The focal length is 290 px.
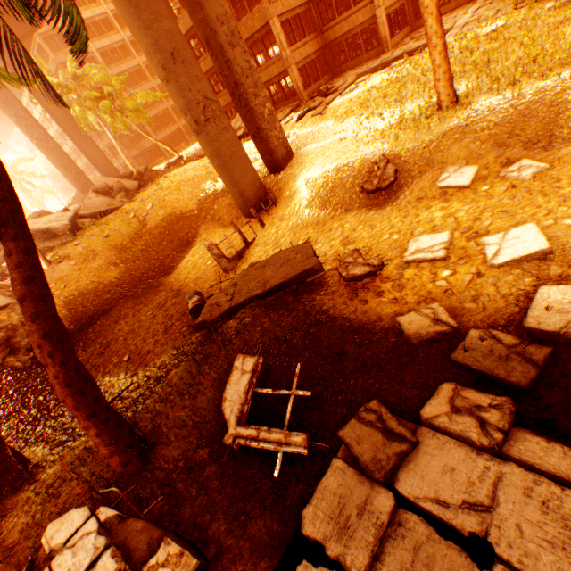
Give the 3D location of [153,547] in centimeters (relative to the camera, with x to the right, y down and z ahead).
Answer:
(-150, 298, 325)

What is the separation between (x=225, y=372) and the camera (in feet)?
18.0

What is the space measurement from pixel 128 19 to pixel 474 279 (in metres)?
13.8

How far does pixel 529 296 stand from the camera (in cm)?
454

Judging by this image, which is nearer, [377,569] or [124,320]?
[377,569]

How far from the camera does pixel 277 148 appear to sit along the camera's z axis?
1471 cm

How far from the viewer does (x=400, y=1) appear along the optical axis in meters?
22.4

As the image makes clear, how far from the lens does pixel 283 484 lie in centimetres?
388

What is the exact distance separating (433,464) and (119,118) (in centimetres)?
3170

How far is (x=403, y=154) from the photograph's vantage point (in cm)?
940

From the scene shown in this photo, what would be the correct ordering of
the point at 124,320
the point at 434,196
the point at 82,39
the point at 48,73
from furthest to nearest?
the point at 48,73 → the point at 124,320 → the point at 434,196 → the point at 82,39

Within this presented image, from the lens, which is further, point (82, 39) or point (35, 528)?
point (82, 39)

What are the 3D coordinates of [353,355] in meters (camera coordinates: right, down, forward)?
(1.27, 1.31, 5.32)

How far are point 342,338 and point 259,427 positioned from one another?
7.72 ft

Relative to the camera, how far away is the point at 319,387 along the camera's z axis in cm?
489

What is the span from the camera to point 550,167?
23.0ft

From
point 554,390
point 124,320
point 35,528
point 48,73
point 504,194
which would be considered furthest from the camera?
point 48,73

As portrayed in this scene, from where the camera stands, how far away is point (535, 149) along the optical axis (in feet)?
24.8

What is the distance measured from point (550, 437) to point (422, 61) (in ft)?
61.1

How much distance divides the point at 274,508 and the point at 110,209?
64.8 ft

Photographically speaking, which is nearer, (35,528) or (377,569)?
(377,569)

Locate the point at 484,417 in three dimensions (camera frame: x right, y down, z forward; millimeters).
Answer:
(2250, 1492, 3236)

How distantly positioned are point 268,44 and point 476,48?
33.2 metres
